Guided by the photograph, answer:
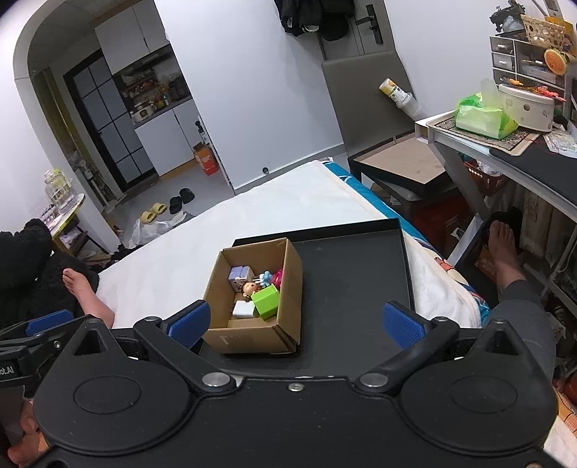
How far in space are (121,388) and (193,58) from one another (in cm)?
175.6

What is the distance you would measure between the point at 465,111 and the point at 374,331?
0.406 metres

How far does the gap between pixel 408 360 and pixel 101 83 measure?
12.221 feet

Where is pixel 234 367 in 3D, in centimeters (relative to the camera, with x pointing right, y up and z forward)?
(-10.9, -23.0, 43.5)

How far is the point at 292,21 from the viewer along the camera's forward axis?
109.6cm

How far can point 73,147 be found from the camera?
233.2 centimetres

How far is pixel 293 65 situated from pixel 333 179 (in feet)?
3.819

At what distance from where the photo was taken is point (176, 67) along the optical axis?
2399mm

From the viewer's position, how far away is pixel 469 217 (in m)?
0.838

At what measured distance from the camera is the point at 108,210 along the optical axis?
2714 mm

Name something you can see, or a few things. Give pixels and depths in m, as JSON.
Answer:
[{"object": "green block", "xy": [267, 302], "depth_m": 0.460}, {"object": "box", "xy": [252, 335], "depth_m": 0.384}, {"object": "tray", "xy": [357, 288], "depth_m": 0.490}]

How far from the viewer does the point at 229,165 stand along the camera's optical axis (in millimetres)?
1747

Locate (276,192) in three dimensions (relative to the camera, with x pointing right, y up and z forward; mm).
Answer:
(-61, 150, 856)

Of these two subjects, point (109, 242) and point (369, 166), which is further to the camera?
point (109, 242)

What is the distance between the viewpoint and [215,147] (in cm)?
164.3

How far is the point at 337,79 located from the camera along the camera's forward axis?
875 millimetres

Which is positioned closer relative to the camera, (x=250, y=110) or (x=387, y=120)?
(x=387, y=120)

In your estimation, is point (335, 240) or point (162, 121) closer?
point (335, 240)
